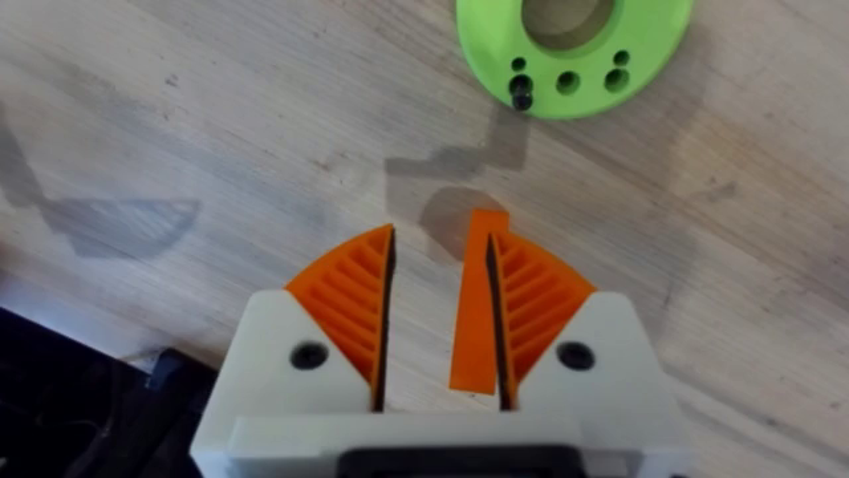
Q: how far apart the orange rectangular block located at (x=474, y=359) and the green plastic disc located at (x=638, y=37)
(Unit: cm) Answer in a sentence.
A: The straight-line distance between the orange rectangular block located at (x=474, y=359) and the green plastic disc located at (x=638, y=37) is 14.6 centimetres.
